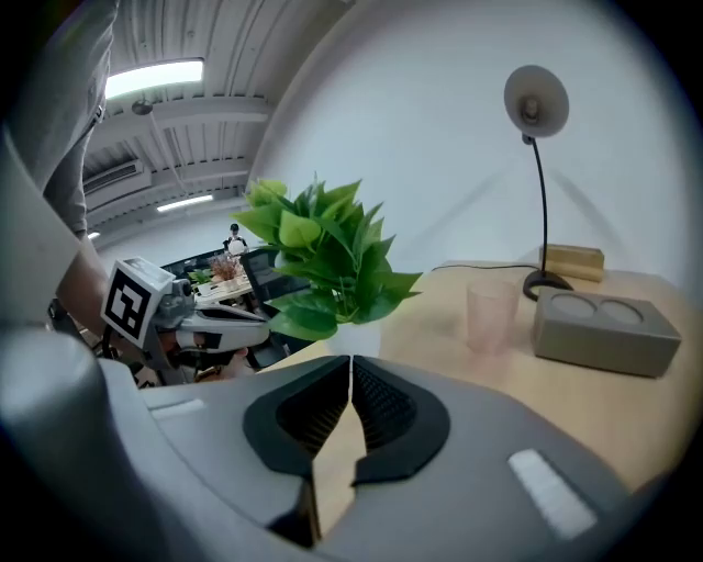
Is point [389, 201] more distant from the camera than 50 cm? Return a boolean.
true

